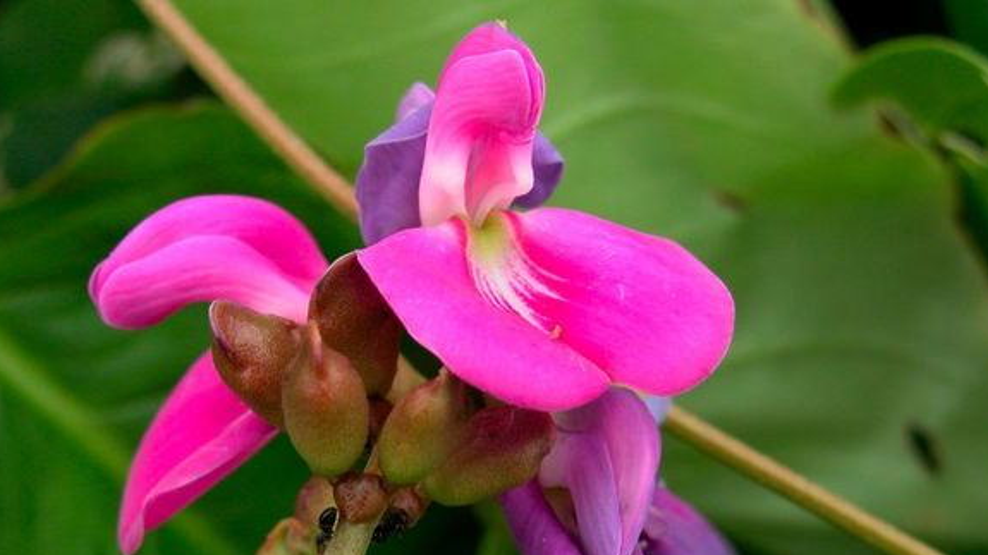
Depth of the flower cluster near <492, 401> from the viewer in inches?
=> 6.2
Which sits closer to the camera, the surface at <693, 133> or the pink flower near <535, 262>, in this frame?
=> pink flower near <535, 262>
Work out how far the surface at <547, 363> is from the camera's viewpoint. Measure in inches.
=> 5.7
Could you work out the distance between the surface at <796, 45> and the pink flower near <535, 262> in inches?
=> 2.8
